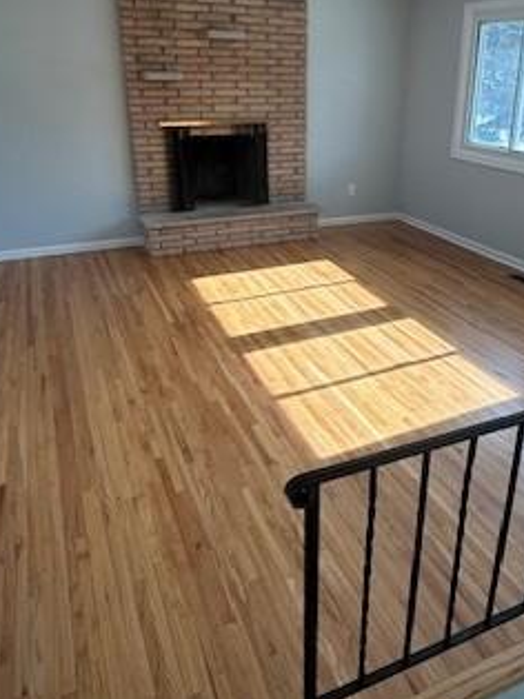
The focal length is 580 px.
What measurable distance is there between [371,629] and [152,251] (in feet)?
12.8

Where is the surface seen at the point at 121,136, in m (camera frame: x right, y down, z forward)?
(-1.17, -1.84, 4.91)

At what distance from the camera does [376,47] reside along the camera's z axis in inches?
209

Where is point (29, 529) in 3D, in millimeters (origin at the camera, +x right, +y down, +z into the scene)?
(-815, 629, 2242)

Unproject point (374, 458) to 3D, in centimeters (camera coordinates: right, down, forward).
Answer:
(23, 21, 117)

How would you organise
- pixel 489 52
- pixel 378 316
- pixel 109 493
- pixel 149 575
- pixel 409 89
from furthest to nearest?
pixel 409 89, pixel 489 52, pixel 378 316, pixel 109 493, pixel 149 575

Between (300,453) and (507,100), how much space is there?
3.63m

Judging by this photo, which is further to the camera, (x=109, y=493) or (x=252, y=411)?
(x=252, y=411)

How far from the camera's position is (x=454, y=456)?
245 centimetres

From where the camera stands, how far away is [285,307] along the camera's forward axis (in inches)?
157

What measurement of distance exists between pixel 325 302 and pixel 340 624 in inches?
99.4

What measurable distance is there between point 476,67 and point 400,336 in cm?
279

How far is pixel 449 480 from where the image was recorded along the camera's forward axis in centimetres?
231

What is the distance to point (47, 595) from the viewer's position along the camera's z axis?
1975mm

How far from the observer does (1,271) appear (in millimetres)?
4769

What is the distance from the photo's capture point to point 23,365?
336 centimetres

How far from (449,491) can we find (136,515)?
3.93 ft

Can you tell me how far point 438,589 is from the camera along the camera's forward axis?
1.88 m

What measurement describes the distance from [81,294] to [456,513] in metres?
3.12

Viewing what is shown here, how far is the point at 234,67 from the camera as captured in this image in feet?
16.3

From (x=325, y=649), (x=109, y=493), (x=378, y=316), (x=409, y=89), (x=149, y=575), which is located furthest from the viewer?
(x=409, y=89)

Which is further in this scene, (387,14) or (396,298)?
(387,14)

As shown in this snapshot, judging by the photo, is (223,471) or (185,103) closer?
(223,471)
